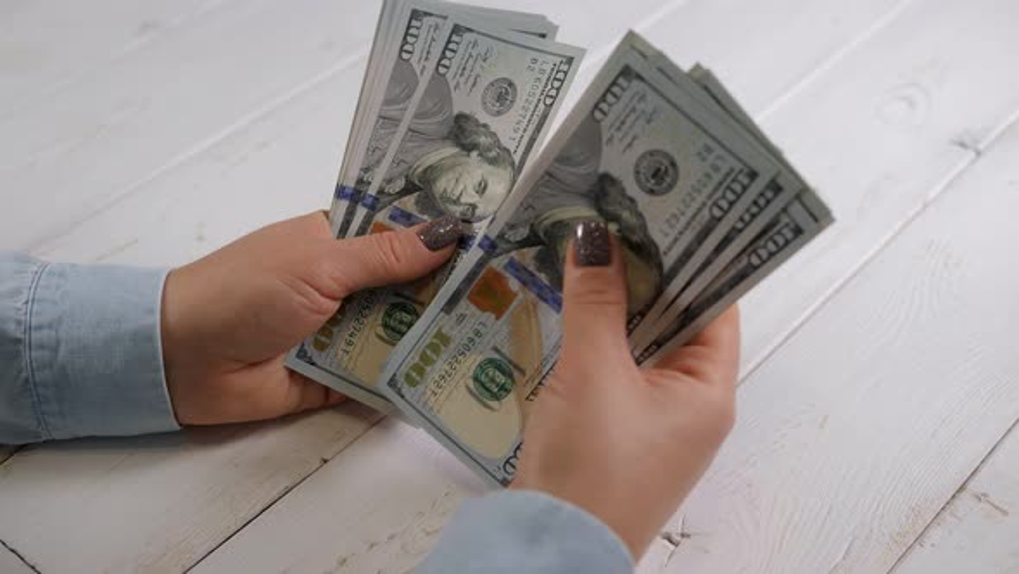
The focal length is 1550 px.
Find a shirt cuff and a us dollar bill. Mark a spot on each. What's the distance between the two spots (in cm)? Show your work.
Shirt cuff: pixel (97, 351), depth ≈ 58.2 cm
Us dollar bill: pixel (527, 246), depth ≈ 58.0 cm
Difference across the image ≈ 16.6 cm
Depth difference = 58.2 - 58.0 = 0.2 cm
Distance = √(difference across the image² + depth difference²) = √(16.6² + 0.2²) = 16.6 cm
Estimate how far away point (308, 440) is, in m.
0.608
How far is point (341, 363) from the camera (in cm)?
60.8
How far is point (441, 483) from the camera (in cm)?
59.5
